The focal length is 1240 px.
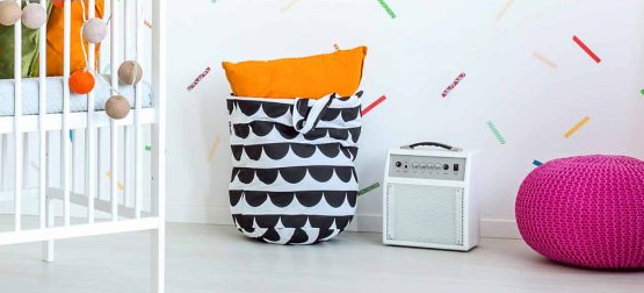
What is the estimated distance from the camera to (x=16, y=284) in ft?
9.55

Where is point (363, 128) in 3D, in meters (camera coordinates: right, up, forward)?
(0.13, 0.05, 3.75)

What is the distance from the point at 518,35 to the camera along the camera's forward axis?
141 inches

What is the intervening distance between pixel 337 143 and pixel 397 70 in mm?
359

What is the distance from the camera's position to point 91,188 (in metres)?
2.72

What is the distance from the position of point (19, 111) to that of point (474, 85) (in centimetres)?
155

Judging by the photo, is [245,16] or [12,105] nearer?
[12,105]

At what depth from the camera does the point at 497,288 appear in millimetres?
2927

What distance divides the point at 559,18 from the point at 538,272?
0.81 meters

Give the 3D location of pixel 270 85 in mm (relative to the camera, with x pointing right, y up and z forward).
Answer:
(-146, 174, 3561)

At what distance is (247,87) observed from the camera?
3.57 metres

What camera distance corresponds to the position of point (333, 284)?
9.72 feet

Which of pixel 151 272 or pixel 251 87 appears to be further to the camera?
pixel 251 87

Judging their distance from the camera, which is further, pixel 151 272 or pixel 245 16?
pixel 245 16

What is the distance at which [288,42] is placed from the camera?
3.77 metres

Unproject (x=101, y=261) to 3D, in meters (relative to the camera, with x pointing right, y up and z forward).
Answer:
(-0.56, -0.29, 3.18)

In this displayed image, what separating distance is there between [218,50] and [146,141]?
1.25ft

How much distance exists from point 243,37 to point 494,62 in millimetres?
773

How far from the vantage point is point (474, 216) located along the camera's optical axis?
3.46 metres

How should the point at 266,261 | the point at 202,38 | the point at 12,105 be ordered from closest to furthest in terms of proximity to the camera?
the point at 12,105 → the point at 266,261 → the point at 202,38

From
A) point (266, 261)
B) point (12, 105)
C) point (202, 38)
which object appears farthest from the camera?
point (202, 38)

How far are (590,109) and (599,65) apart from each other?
128 millimetres

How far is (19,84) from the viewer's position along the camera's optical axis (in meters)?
2.50
